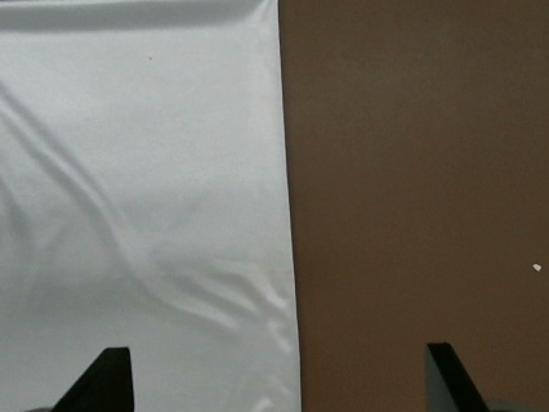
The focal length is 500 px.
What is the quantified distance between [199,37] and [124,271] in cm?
28.6

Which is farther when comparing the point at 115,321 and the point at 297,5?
the point at 115,321

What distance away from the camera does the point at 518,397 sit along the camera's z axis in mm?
625

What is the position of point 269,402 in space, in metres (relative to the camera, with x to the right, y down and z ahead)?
(-0.004, 0.239, 0.628)

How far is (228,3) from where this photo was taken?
56.0cm

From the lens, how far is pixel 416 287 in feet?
1.991

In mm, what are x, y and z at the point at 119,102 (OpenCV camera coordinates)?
(-177, -120, 580)

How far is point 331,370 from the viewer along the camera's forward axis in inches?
24.56

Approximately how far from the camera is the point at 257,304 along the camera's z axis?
0.611 metres

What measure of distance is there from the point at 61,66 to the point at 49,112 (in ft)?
0.179

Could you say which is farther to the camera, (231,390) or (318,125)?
(231,390)

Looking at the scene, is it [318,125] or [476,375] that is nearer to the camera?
[318,125]

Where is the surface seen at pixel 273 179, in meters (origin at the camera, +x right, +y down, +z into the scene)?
(0.000, -0.032, 0.590)

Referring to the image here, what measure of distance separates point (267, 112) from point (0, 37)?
311mm

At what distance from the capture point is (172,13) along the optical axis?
0.564 meters

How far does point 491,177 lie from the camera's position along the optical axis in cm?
58.5

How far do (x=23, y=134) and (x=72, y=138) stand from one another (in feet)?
0.181

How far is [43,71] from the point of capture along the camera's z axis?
0.576m

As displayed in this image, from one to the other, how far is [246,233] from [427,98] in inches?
10.54

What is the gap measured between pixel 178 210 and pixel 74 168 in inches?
5.06

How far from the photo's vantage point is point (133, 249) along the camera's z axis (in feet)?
1.981
